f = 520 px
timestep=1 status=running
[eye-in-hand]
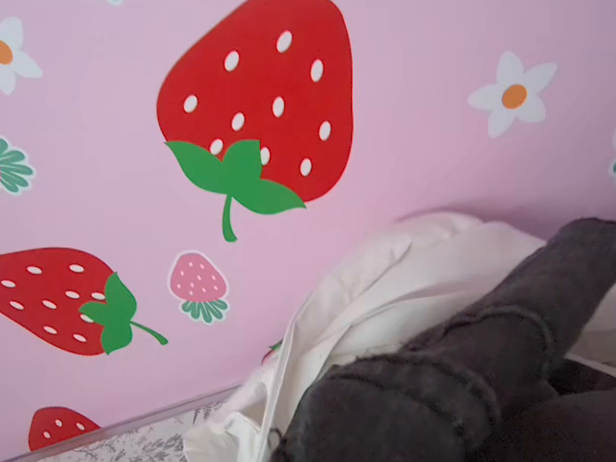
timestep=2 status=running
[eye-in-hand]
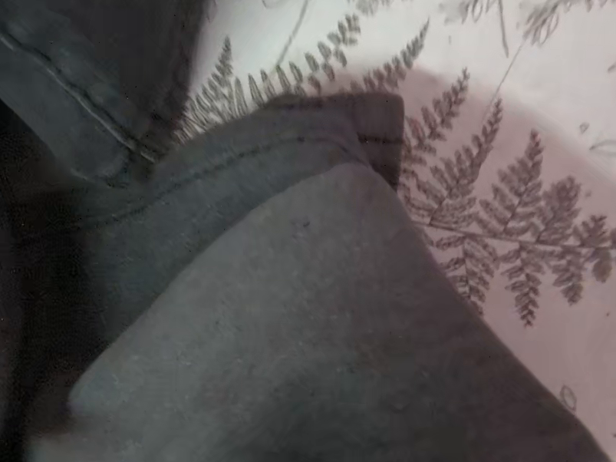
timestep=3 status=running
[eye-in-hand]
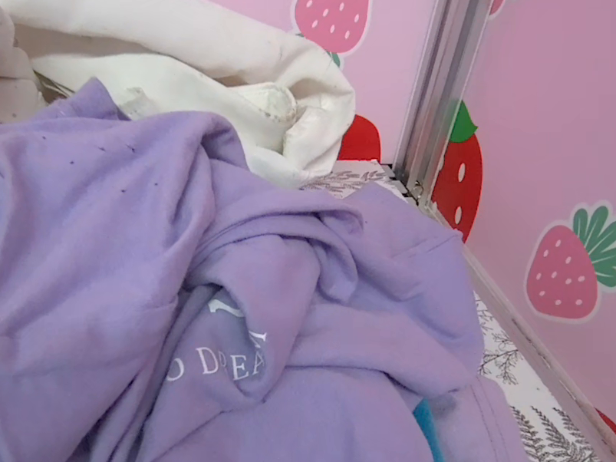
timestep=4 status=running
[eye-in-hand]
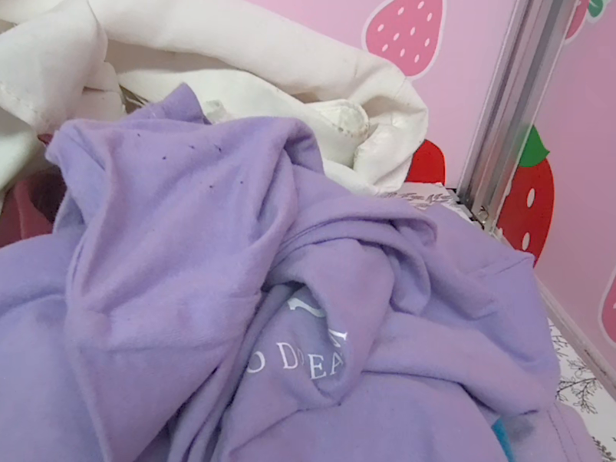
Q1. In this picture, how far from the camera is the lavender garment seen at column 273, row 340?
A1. 16.3 cm

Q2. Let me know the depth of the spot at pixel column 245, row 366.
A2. 15.8 cm

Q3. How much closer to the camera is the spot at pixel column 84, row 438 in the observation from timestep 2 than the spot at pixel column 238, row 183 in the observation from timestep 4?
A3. 4.6 cm

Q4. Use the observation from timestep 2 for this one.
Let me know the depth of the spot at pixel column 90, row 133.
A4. 15.4 cm

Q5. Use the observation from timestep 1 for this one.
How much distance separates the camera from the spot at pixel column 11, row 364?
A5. 65.9 cm

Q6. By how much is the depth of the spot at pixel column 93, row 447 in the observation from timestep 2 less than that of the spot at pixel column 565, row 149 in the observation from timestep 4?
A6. 30.6 cm

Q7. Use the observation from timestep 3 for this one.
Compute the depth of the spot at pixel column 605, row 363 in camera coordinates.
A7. 34.0 cm

